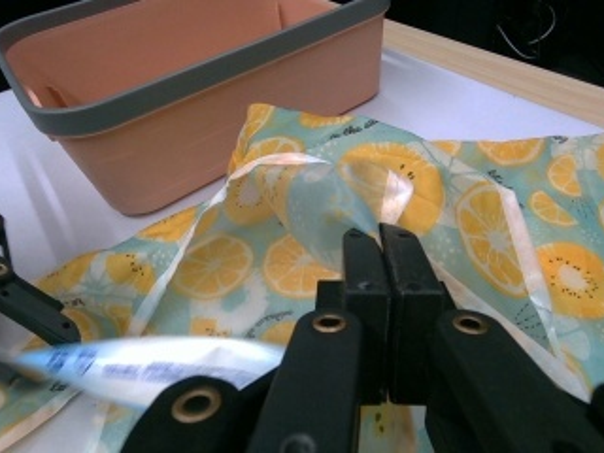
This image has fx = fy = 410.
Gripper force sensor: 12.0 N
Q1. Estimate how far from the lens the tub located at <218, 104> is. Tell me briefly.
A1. Depth: 27.3 centimeters.

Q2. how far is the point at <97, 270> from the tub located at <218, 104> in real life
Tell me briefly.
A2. Just about 12.5 centimeters.

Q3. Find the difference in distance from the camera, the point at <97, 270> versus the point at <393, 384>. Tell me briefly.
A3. Something like 15.3 centimeters.

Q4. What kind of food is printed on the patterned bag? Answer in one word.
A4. Fruit

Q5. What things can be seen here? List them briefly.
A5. There is a pink bin with a grey rim, a fruit-print bag with pale straps, a blue and white packet, and black gripper parts on a white table.

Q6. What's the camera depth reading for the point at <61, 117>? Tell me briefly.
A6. About 23.1 centimeters from the camera.

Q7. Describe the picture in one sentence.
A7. Black gripper fingers reach over a colourful printed bag lying on a white table, with a plastic bin behind it and a shiny packet at the lower left.

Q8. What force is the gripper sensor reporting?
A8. The gripper sensor reports a force of 12.0 N.

